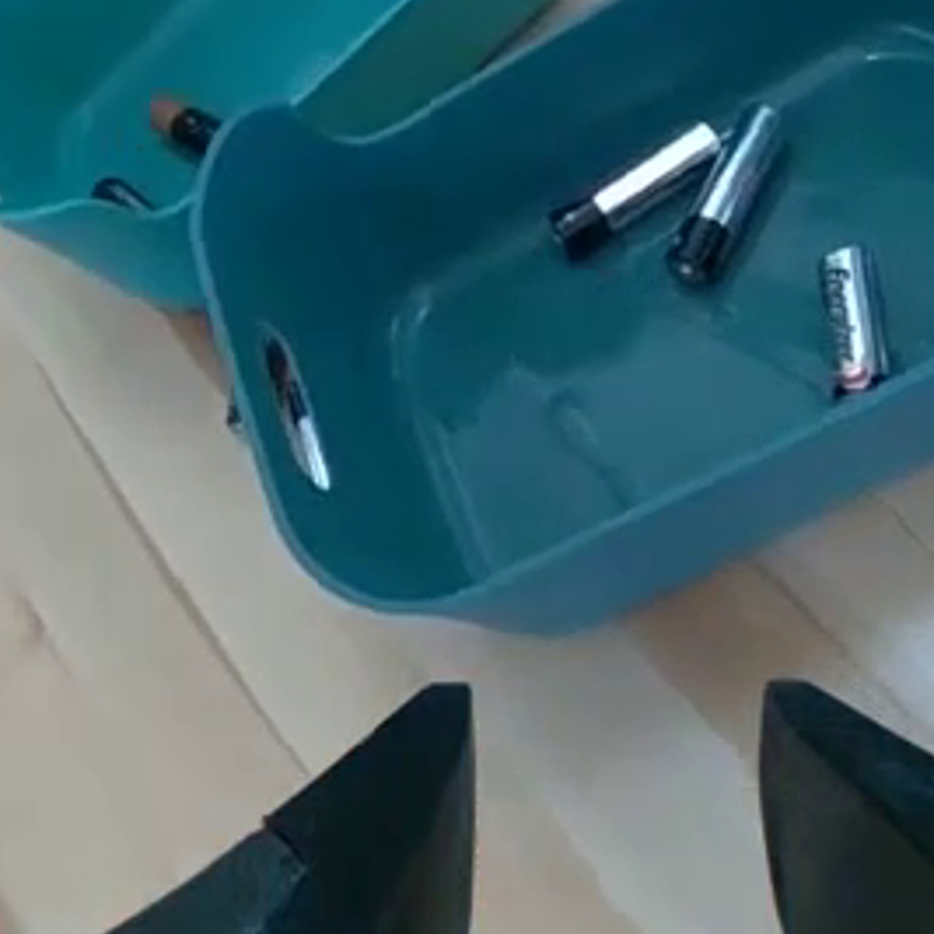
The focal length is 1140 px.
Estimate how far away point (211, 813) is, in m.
0.30
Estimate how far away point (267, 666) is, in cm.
31.2
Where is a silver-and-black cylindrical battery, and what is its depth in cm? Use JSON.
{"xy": [582, 222], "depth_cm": 30.3}
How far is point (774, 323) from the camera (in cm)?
28.7
